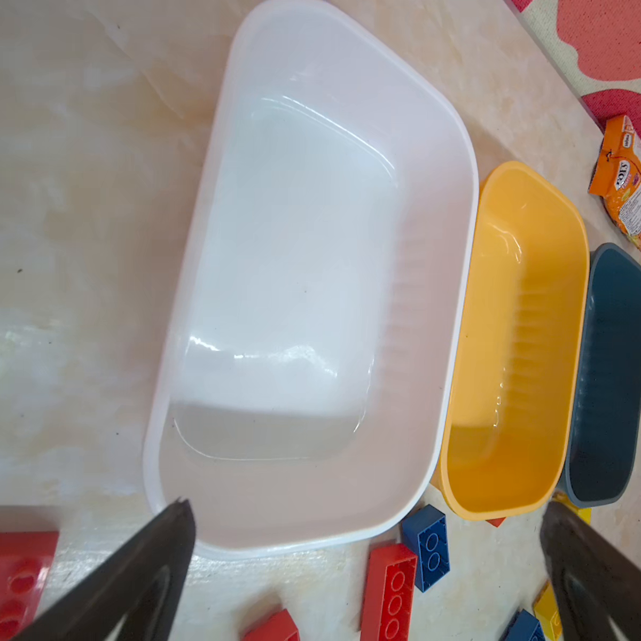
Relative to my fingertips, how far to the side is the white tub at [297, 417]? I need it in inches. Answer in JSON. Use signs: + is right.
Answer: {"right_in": -1.7}
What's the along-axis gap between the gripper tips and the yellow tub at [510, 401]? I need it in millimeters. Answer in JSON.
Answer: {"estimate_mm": 222}
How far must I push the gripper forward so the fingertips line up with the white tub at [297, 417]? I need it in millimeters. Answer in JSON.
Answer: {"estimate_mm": 123}
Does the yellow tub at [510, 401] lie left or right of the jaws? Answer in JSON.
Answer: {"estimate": "right"}
